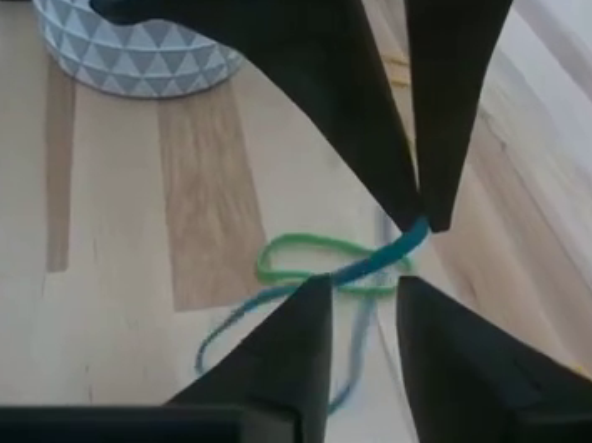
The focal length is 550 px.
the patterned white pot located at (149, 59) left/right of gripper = left
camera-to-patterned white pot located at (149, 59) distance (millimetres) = 288
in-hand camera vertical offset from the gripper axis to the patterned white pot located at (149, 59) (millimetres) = up by 26
